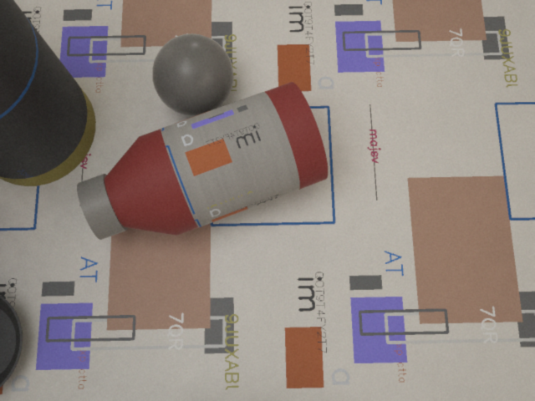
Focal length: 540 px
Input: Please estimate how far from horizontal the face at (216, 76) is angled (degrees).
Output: 49
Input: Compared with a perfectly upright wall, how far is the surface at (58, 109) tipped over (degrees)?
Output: 0
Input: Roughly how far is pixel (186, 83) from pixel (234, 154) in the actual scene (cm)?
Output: 5
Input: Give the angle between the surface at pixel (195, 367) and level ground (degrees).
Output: 0
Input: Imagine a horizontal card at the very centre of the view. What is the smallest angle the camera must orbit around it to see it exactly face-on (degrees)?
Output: 14
